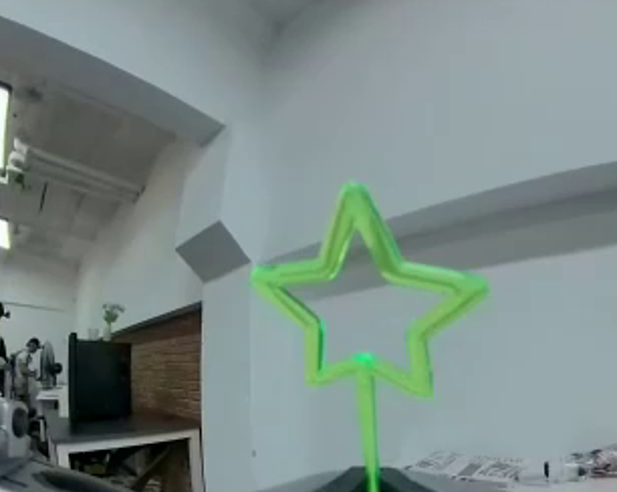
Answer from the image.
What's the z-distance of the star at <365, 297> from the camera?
1.07m.

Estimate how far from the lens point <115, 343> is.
1.83m.

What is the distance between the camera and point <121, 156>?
3.31m.

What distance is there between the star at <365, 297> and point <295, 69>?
1.33m.

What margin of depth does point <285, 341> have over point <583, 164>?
0.67m.

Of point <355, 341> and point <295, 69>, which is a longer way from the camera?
Point <295, 69>.

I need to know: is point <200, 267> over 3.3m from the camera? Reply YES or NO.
NO.

